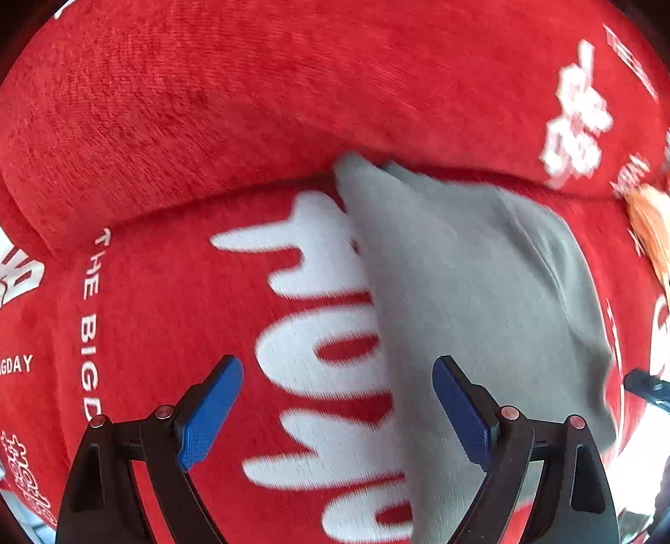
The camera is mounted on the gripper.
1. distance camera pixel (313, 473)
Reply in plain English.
Roughly 149 mm from the viewpoint.
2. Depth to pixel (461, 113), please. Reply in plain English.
It's 188 mm away.
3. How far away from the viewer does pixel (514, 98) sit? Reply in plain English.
About 169 mm from the camera.
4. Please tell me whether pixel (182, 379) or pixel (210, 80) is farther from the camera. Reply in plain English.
Pixel (182, 379) is the more distant one.
